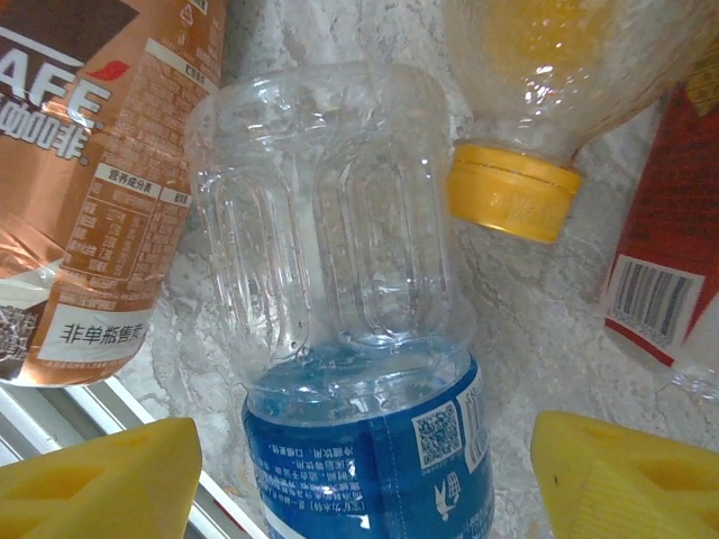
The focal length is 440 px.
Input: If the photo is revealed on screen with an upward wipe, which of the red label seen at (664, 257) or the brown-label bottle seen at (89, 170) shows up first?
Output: The red label
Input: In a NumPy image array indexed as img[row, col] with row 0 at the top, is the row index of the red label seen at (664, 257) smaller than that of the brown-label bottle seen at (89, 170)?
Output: No
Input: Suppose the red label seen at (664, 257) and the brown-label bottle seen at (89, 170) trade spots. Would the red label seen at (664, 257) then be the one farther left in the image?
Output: Yes
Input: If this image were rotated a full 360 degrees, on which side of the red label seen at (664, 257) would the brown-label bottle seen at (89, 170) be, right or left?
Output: Left
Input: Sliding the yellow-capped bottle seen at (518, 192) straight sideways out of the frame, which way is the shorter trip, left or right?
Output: Right
